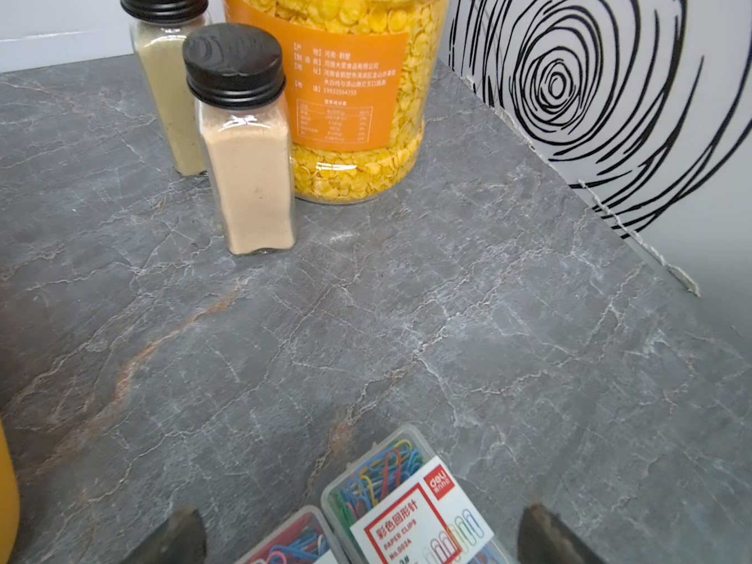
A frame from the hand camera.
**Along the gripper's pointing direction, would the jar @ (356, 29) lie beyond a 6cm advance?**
yep

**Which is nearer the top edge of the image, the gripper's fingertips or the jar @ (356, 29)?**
the jar @ (356, 29)

